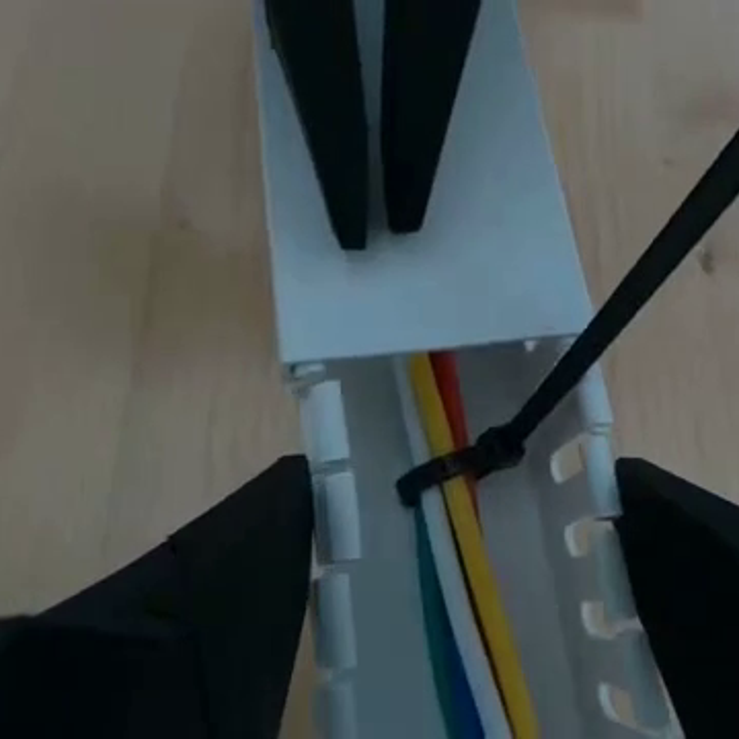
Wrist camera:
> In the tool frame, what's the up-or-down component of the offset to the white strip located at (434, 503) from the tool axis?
Down by 9 mm.
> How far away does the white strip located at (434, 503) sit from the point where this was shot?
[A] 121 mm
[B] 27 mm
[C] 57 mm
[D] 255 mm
[A]
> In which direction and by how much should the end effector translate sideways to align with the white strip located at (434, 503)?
Left by 3 mm.
